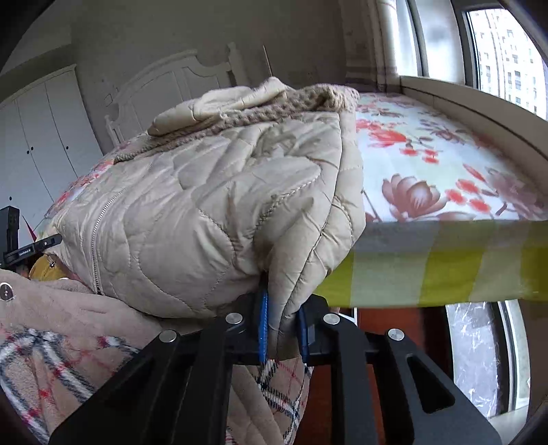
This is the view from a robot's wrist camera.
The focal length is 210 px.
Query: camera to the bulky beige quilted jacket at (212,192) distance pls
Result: The bulky beige quilted jacket at (212,192) is at a depth of 121 mm.
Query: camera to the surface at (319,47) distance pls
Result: The surface at (319,47) is at a depth of 893 mm.
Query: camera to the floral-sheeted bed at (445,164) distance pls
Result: The floral-sheeted bed at (445,164) is at a depth of 138 mm.
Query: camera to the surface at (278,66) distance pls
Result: The surface at (278,66) is at a depth of 1022 mm.
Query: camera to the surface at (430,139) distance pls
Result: The surface at (430,139) is at a depth of 183 mm.
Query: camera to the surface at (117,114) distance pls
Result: The surface at (117,114) is at a depth of 1365 mm.
